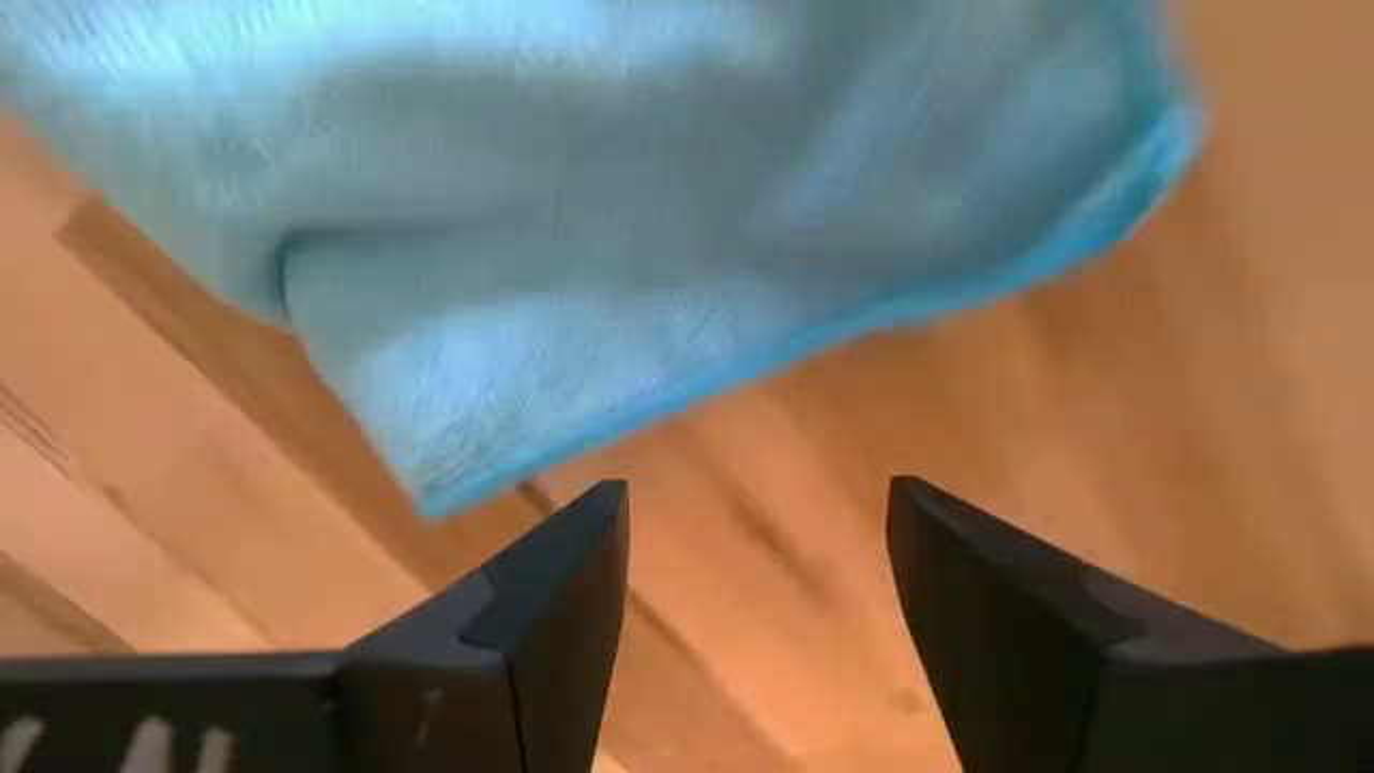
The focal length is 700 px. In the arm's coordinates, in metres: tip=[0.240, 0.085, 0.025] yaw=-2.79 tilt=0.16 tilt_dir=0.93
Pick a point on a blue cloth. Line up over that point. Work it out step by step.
Blue cloth: at (565, 205)
Going straight down, the gripper lands at: (772, 405)
Gap right in the picture ≈ -0.038 m
Gap up in the picture ≈ 0.039 m
Picture right, in the arm's axes = (cos(yaw), sin(yaw)) = (cos(-2.79), sin(-2.79)) = (-0.939, -0.344)
Picture up, in the arm's axes = (-sin(yaw), cos(yaw)) = (0.344, -0.939)
Move = gap right × picture right + gap up × picture up = -0.038 × (-0.939, -0.344) + 0.039 × (0.344, -0.939) = (0.049, -0.024) m
Goal = tip + move = (0.240, 0.085) + (0.049, -0.024) = (0.289, 0.061) m
Distance to move = √(0.049² + (-0.024)²) = 0.055 m
Lined up before moving (within 0.02 m)? 0.055 ≥ 0.02, so no
